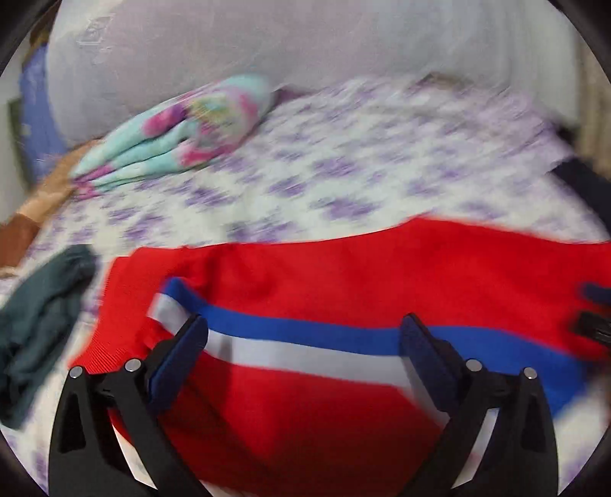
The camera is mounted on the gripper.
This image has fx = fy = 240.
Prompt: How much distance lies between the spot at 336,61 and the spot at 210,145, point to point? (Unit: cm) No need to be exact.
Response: 50

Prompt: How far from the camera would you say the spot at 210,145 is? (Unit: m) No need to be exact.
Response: 0.31

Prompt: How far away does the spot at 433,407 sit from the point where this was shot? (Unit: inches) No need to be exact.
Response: 3

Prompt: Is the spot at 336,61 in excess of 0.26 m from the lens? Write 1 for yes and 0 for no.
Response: 1

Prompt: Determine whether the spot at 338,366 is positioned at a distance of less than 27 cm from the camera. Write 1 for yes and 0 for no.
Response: 1

